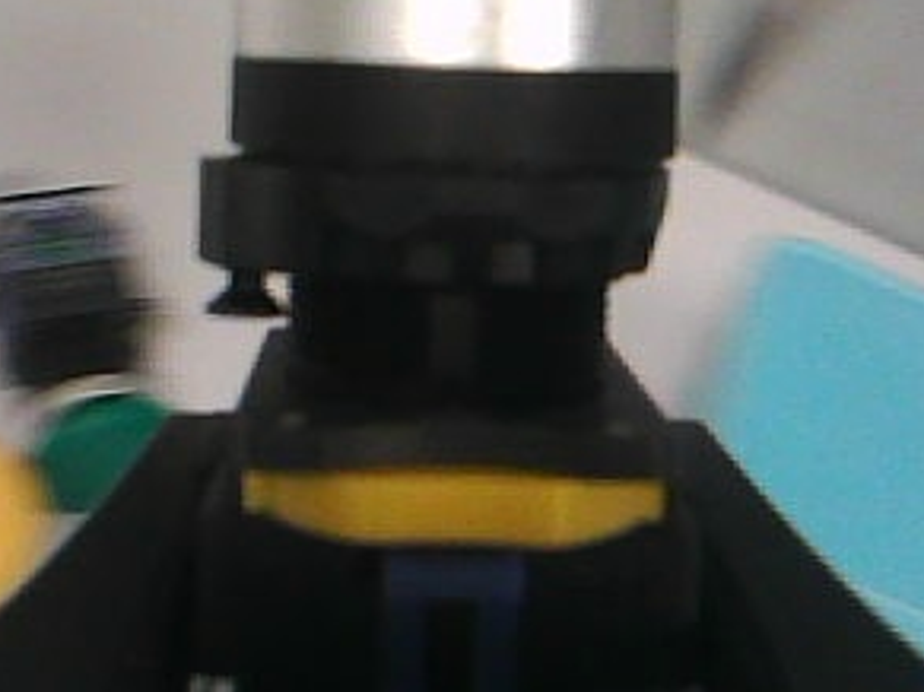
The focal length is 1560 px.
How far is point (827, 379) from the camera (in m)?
0.37
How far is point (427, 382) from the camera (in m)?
0.09
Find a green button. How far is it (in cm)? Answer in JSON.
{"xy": [84, 452], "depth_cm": 36.1}
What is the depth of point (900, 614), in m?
0.41
